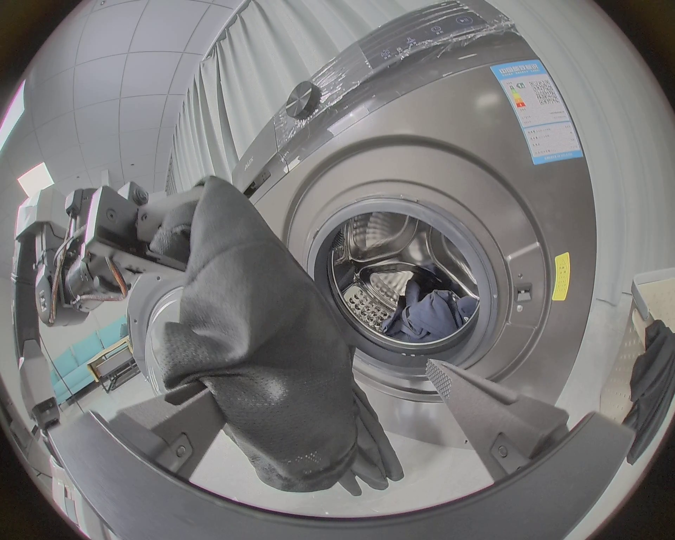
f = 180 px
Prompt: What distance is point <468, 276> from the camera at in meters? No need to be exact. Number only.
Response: 0.44

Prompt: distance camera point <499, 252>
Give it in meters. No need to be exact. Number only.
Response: 0.16

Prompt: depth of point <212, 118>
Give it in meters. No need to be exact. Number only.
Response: 1.05

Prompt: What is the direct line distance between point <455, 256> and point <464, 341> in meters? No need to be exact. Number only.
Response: 0.27

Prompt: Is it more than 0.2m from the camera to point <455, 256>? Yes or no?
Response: yes

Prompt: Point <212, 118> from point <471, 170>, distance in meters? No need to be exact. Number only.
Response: 1.89

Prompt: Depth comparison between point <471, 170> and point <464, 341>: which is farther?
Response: point <464, 341>

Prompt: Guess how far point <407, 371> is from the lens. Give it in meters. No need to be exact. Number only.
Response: 0.30

